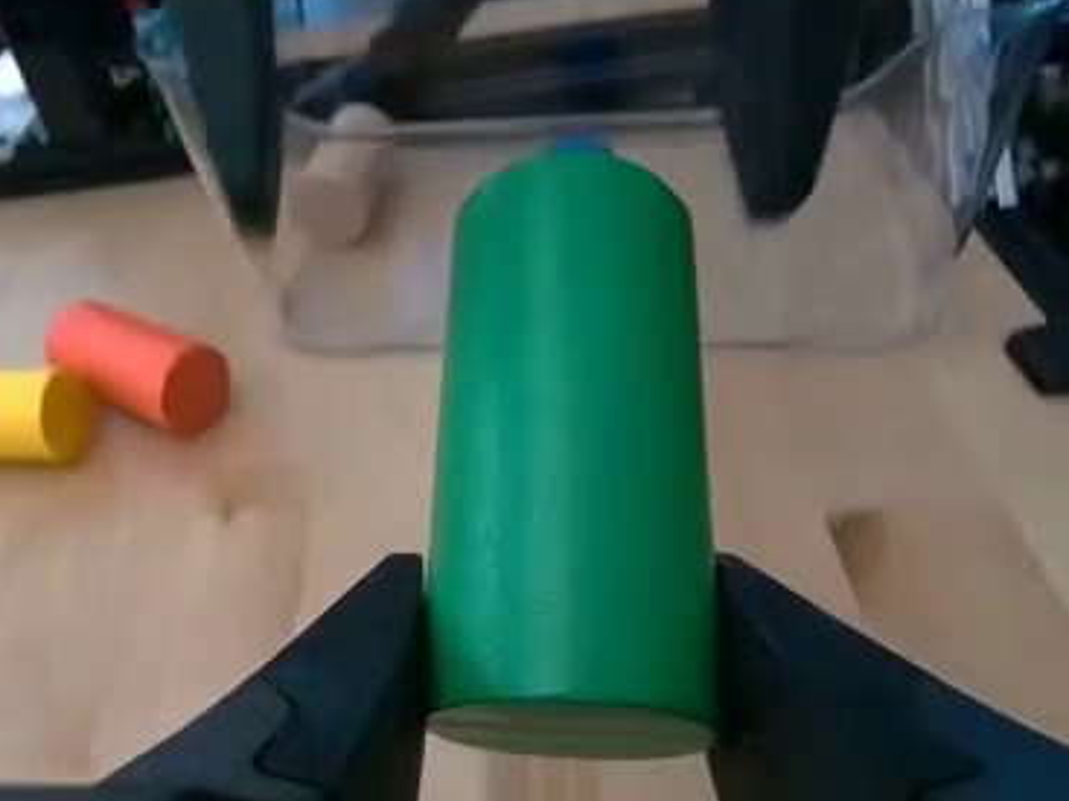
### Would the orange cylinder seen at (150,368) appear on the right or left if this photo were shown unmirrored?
left

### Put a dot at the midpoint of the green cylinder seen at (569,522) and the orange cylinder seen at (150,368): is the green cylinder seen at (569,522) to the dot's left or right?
right

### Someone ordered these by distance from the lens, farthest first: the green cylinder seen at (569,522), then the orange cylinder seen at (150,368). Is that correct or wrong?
wrong

